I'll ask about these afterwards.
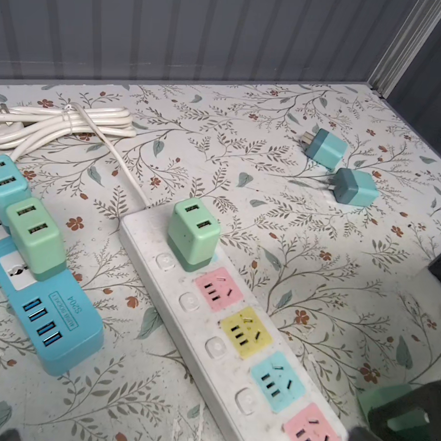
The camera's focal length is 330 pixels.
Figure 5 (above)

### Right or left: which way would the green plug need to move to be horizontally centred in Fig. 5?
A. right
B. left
A

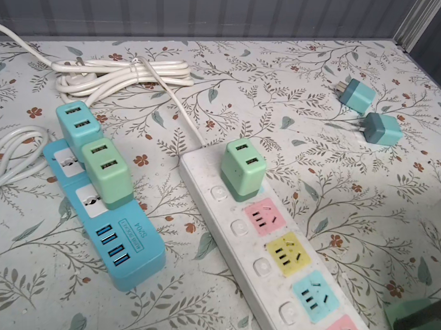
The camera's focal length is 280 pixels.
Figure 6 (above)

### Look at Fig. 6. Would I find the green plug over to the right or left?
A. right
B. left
B

